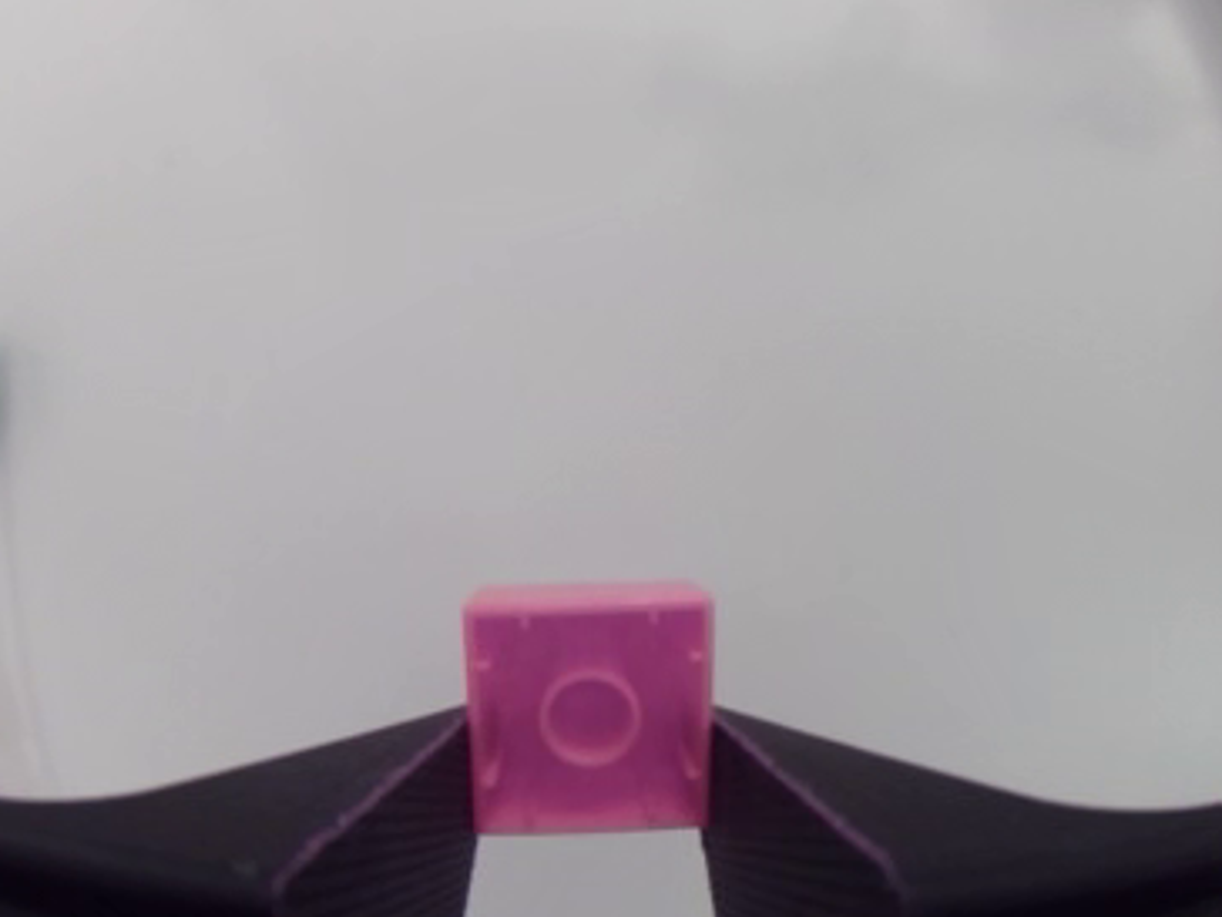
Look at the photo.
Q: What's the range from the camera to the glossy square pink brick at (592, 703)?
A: Around 9.4 centimeters
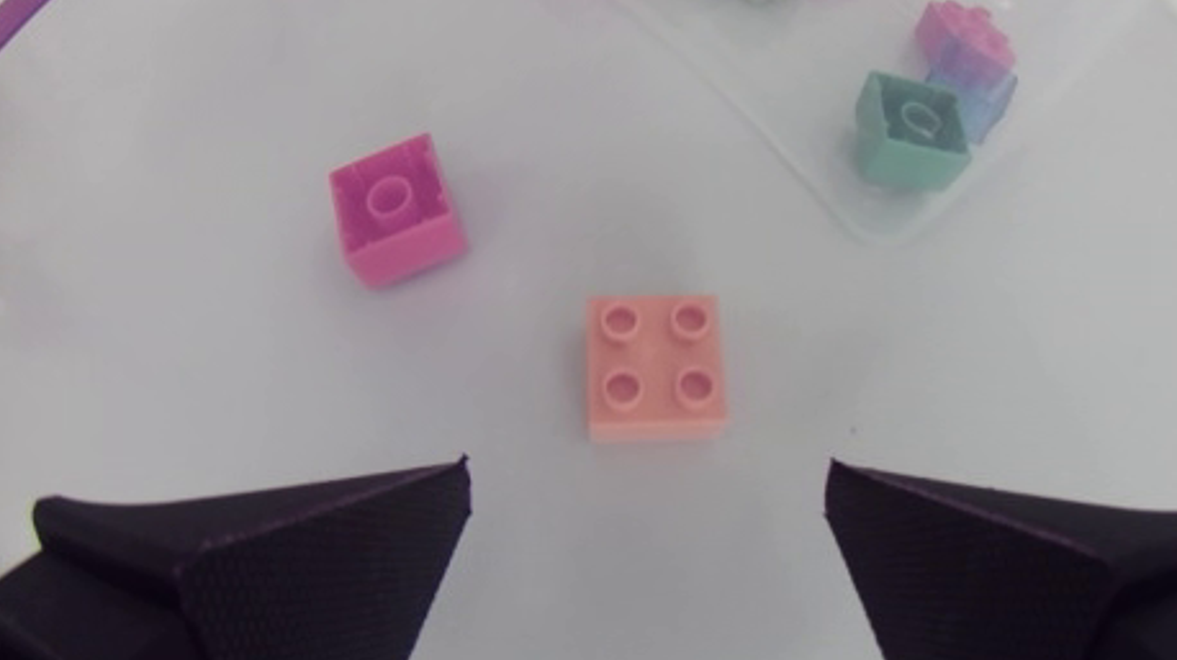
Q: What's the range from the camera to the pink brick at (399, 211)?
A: Around 14.0 centimeters
